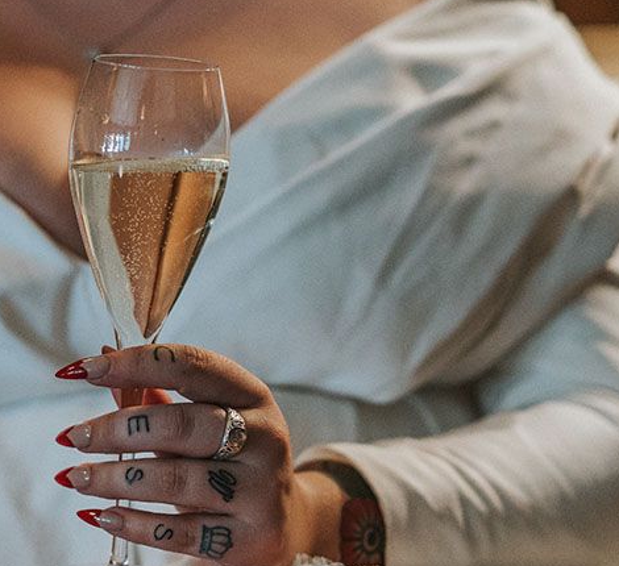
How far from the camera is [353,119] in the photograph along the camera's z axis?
1136 mm

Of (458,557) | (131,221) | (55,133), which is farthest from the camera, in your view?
(55,133)

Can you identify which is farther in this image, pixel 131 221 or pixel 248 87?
pixel 248 87

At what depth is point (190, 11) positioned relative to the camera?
123 cm

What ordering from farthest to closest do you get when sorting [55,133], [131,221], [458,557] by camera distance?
[55,133], [458,557], [131,221]

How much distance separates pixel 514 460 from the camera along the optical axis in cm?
100

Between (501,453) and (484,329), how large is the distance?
171mm

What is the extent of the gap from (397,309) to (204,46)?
301 mm

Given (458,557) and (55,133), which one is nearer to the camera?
(458,557)

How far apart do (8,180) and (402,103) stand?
34cm

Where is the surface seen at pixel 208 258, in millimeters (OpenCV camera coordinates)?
(-83, -20, 1090)

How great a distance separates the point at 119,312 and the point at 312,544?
0.74 feet

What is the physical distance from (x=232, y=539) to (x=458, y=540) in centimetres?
24

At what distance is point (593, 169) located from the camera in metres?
1.17

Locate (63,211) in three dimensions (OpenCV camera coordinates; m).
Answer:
(-0.20, -0.06, 1.10)

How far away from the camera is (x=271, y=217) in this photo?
1.09 m

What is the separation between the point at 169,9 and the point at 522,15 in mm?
325

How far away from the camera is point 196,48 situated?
1.19 meters

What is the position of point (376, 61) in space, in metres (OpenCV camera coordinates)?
(0.06, -0.19, 1.16)

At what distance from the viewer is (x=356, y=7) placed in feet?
4.04

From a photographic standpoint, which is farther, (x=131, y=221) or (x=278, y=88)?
(x=278, y=88)

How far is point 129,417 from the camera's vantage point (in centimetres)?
69

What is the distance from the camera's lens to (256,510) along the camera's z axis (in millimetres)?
762
